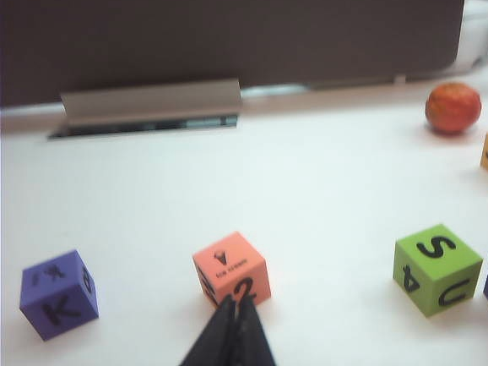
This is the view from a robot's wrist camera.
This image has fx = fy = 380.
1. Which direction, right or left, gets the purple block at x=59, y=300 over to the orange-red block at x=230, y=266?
right
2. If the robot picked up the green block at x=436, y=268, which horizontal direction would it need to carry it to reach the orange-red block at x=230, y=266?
left
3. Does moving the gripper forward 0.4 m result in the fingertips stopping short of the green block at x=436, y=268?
nope
